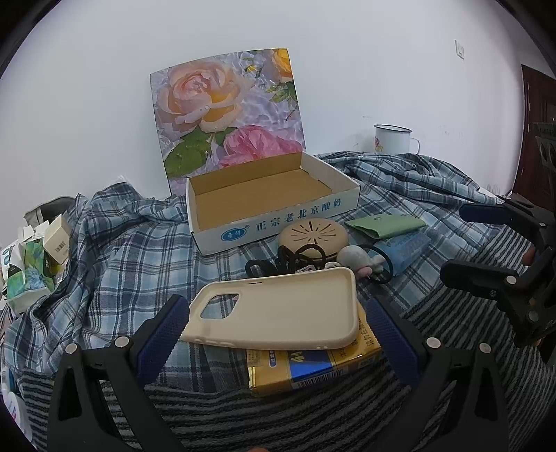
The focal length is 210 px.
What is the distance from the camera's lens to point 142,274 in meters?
0.233

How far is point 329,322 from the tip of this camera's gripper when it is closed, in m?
0.039

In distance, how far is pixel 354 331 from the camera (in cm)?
11.0

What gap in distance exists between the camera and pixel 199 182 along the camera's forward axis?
37.0 cm

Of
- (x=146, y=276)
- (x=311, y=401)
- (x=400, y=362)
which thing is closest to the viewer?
(x=400, y=362)

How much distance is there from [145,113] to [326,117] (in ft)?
1.429

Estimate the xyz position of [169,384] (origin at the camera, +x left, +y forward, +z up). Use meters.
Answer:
(0.089, 0.127, -0.123)

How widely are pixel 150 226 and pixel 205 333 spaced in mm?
237

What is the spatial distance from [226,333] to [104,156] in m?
0.480

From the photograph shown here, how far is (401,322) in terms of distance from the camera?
7.6 centimetres

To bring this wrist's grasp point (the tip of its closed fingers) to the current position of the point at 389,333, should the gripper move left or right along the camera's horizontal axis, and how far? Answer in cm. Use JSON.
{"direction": "right", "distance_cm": 5.0}

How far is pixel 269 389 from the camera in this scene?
103 millimetres

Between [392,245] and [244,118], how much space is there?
0.353 metres

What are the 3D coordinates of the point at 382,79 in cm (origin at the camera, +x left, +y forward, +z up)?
(-31.2, 45.7, 46.4)

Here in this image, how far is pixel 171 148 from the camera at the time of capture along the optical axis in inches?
14.16

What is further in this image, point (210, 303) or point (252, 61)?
point (252, 61)

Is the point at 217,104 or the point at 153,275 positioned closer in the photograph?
the point at 153,275

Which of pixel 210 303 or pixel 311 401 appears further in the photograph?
pixel 210 303

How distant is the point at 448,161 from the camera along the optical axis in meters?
0.710

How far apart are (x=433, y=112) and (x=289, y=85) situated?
63.5 centimetres

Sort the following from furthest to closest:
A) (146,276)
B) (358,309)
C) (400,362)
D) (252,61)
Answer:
1. (252,61)
2. (146,276)
3. (358,309)
4. (400,362)

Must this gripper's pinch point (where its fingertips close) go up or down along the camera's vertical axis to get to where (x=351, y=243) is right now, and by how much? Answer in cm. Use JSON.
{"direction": "up", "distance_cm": 2.3}

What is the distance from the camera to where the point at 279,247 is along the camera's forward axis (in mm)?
205

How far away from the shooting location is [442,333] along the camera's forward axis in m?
0.124

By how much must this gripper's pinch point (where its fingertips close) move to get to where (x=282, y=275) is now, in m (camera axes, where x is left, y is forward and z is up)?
(-0.004, 0.050, -0.001)

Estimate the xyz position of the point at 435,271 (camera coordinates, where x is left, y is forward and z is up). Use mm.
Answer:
(-180, 193, -42)

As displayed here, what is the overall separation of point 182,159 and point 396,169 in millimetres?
419
